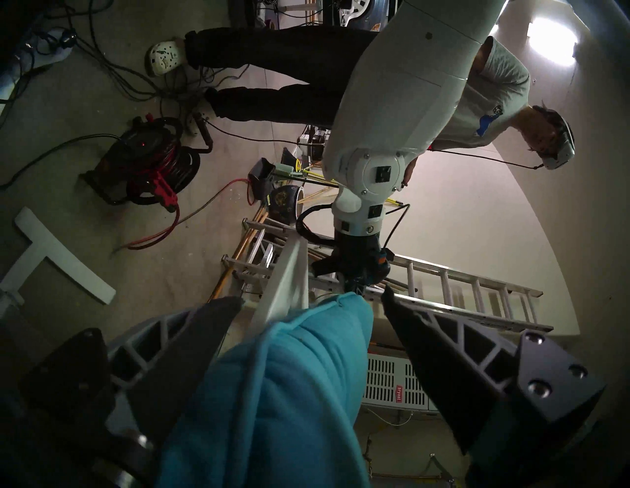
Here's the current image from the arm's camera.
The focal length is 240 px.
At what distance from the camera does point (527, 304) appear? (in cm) Its depth is about 179.8 centimeters.
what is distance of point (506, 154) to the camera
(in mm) 3295 millimeters from the camera.
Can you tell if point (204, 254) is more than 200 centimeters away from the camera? No
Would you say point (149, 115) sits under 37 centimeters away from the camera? No
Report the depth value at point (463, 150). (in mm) Around 3414 millimeters.
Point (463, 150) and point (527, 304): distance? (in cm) Just about 256.3 centimeters.
